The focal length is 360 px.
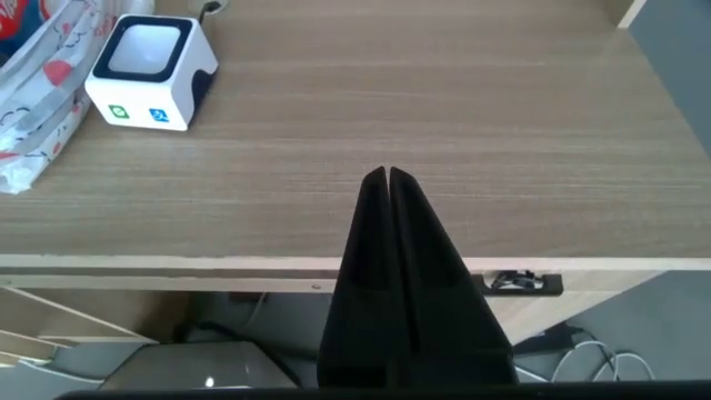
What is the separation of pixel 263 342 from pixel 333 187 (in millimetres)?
689

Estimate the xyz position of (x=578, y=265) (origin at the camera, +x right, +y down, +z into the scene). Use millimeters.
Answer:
(217, 66, 350)

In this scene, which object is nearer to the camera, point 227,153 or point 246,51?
point 227,153

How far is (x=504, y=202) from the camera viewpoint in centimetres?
37.4

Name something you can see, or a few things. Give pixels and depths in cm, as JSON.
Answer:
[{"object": "scanner", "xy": [150, 72], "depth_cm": 36.8}, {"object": "bag", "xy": [39, 106], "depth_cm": 36.3}]

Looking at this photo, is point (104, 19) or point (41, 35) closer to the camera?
point (41, 35)

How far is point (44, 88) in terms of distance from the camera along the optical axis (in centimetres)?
36.8

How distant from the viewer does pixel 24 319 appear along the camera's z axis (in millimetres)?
830

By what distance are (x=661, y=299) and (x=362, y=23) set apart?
3.937 ft

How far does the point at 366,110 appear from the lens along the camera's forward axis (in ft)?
1.417

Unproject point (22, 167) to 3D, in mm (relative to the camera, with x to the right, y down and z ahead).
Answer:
(-328, -29, 354)

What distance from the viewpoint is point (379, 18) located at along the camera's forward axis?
532 mm

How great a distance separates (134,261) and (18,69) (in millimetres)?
216

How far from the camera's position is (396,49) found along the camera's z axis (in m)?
0.495

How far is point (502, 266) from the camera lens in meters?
0.349

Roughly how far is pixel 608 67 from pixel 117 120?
621 millimetres

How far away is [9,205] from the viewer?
34.8 centimetres

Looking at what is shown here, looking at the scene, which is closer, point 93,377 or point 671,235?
point 671,235
